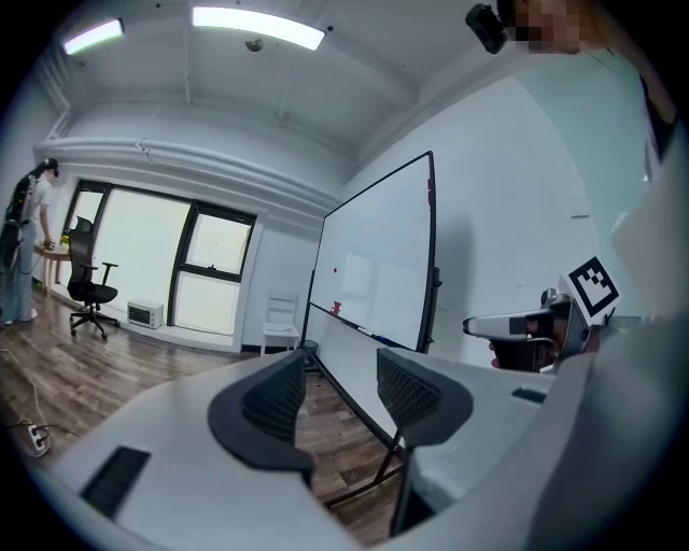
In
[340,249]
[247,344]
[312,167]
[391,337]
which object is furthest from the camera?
[312,167]

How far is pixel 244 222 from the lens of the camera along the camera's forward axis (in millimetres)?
2009

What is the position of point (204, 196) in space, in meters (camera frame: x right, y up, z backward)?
(-1.743, 0.968, -1.566)

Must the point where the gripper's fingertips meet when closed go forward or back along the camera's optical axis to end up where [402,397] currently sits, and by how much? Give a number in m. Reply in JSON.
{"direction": "back", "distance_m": 0.042}

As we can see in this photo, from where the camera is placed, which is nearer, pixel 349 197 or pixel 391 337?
pixel 391 337

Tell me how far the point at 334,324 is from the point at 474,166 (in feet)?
5.898

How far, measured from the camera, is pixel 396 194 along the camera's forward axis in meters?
0.806

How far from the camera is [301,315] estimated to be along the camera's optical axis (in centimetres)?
212.8

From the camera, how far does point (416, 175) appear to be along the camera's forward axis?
27.64 inches

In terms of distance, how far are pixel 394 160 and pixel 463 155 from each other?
0.743 metres

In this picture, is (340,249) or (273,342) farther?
(273,342)

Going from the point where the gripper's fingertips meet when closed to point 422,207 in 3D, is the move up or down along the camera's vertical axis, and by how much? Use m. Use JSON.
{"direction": "up", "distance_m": 0.345}

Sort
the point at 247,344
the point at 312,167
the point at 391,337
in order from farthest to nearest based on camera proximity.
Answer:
1. the point at 312,167
2. the point at 247,344
3. the point at 391,337

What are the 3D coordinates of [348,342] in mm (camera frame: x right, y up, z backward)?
(47, -648, -1451)

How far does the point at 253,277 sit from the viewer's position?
185.9cm

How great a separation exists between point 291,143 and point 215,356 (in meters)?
2.959

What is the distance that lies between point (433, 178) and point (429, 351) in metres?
0.882

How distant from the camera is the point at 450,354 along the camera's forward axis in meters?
0.692

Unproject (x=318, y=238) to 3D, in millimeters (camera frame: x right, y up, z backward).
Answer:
(-356, 499, -2272)

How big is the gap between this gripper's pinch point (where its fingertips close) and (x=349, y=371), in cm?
149.6

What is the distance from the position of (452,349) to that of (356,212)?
103.7cm

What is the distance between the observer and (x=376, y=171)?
1602 mm

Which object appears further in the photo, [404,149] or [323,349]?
[323,349]

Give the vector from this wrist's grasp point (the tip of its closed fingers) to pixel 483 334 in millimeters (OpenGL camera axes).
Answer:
(165, -22, -48)

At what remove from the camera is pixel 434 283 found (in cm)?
54.5

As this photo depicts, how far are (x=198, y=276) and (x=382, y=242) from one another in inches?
90.54

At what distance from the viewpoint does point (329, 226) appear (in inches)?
59.69
